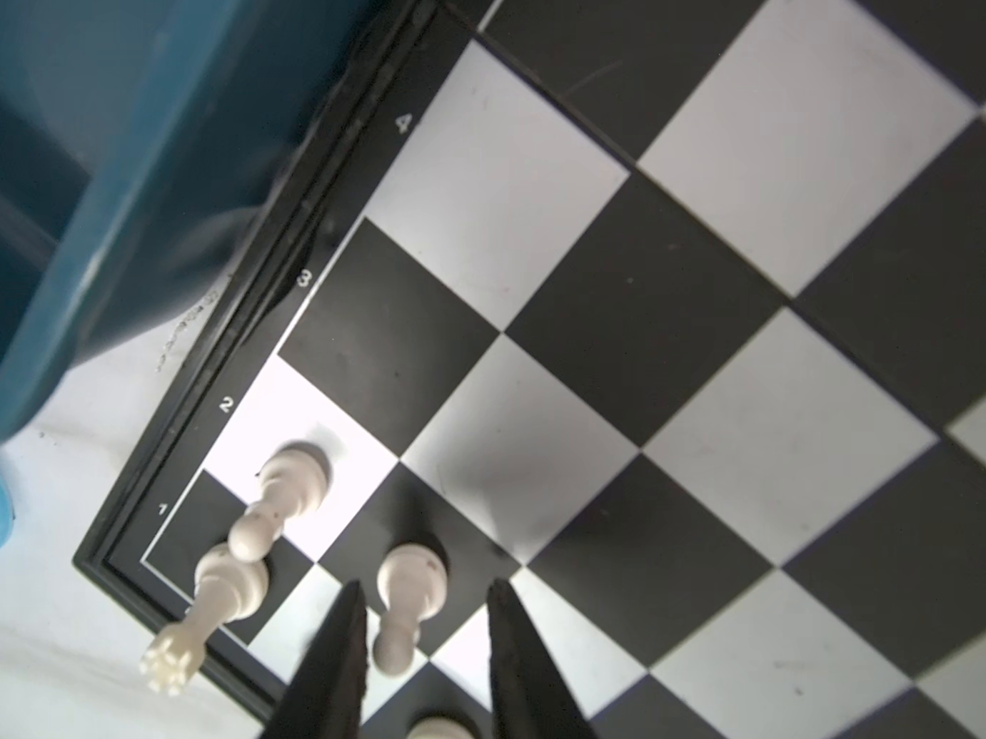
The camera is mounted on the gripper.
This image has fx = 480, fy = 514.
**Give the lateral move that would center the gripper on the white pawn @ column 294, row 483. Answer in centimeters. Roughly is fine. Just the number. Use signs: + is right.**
-3

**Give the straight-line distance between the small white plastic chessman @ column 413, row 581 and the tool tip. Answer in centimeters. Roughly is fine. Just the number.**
1

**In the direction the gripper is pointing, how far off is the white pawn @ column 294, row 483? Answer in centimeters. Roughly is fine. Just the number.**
2

